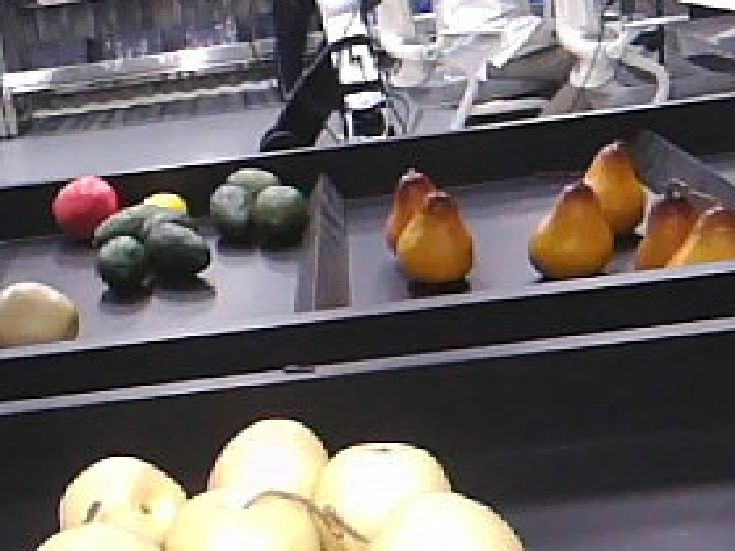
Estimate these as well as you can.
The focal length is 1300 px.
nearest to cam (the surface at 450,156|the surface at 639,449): The surface at 639,449.
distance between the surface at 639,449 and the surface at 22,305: 21in.
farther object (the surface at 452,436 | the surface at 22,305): The surface at 22,305.
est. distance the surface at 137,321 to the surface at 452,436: 18in.
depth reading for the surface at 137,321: 49in.
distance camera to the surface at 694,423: 35in.
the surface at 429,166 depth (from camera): 65in.
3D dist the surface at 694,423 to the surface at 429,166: 32in.
